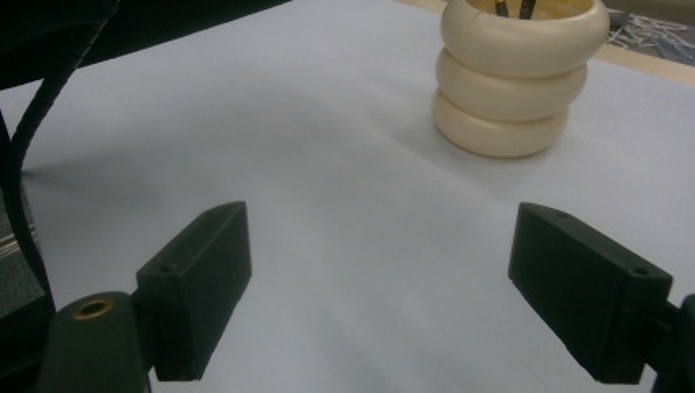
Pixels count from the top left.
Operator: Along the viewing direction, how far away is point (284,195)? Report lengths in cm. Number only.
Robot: 25.5
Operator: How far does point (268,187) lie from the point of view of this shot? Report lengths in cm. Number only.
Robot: 26.3
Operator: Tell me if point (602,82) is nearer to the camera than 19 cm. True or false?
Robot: False.
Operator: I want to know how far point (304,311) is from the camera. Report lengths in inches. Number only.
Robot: 7.6
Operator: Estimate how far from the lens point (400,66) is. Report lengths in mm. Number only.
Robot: 382
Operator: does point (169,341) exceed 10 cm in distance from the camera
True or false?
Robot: False.
